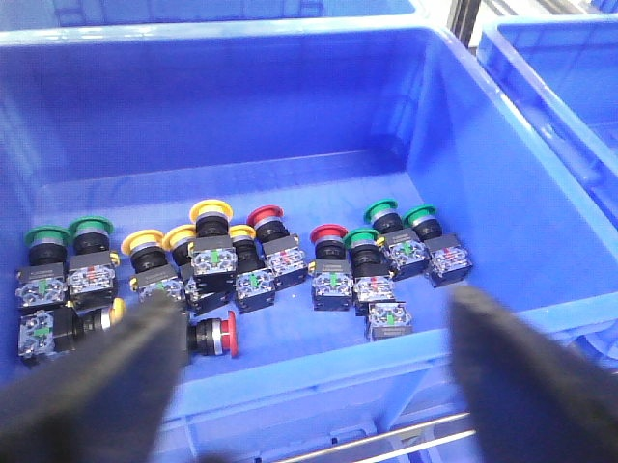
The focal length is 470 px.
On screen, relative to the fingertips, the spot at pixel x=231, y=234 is higher.
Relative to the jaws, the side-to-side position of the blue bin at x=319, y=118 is 1.7 centimeters to the right.
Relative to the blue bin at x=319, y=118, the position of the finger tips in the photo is lower.
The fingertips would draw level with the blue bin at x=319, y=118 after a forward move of 42.2 centimeters.
